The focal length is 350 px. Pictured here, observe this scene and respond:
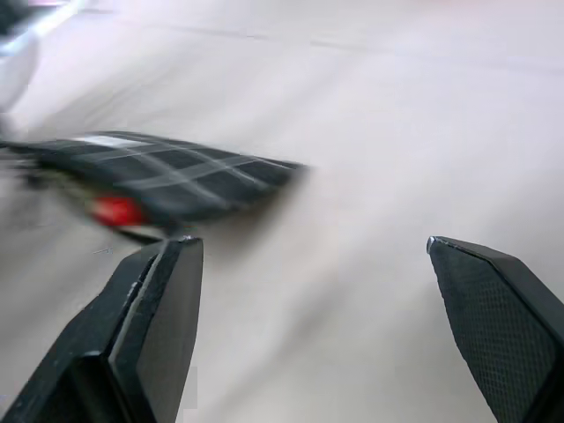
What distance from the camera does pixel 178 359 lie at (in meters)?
0.072

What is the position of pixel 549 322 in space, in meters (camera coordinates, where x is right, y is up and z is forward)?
(0.047, -0.019, 0.059)

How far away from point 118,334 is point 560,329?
7.3 centimetres

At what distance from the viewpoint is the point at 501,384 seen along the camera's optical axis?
0.069 meters

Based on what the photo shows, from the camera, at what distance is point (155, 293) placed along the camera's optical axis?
0.064 meters

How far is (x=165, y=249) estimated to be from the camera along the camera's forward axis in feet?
0.252

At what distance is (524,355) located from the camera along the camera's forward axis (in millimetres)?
63

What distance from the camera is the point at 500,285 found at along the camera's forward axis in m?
0.069

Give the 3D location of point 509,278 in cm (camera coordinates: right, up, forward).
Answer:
(4.6, -1.4, 6.9)

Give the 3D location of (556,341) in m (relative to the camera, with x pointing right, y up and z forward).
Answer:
(0.046, -0.021, 0.056)

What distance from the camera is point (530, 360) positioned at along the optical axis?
0.061 meters

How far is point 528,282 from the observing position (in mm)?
68

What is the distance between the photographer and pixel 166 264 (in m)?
0.071
